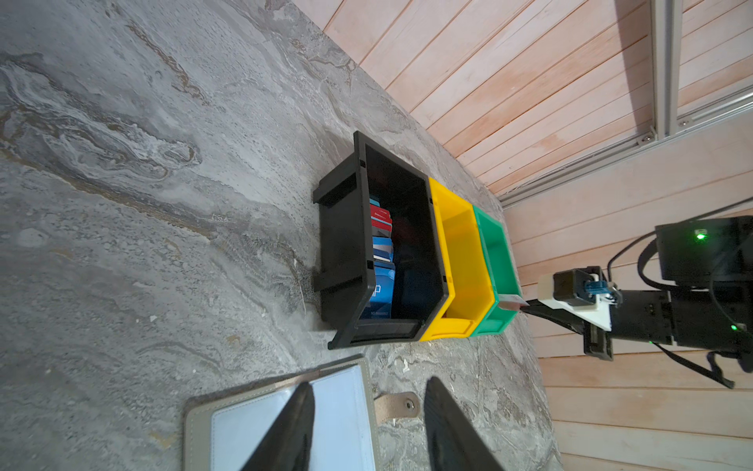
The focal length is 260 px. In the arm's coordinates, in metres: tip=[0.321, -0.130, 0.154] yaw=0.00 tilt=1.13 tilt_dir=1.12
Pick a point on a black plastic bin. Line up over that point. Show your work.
Black plastic bin: pixel (343, 257)
Spot straight below the gripper: (230, 395)
Gap right in the picture ~ 0.059 m
Gap up in the picture ~ 0.101 m
Picture right, in the arm's axes = (cos(yaw), sin(yaw)) = (cos(0.00), sin(0.00)) = (1.000, 0.000)
Picture up, in the arm's axes = (-sin(yaw), cos(yaw)) = (0.000, 1.000)
Move = gap right * picture right + gap up * picture up = 0.059 * (1.000, 0.000) + 0.101 * (0.000, 1.000) = (0.059, 0.101) m
Target = tip + move = (0.321, -0.130) + (0.059, 0.101) = (0.380, -0.029) m
Distance to move = sqrt(0.059**2 + 0.101**2) = 0.117 m
Lined up before the move (within 0.02 m)? 0.117 >= 0.02, so no
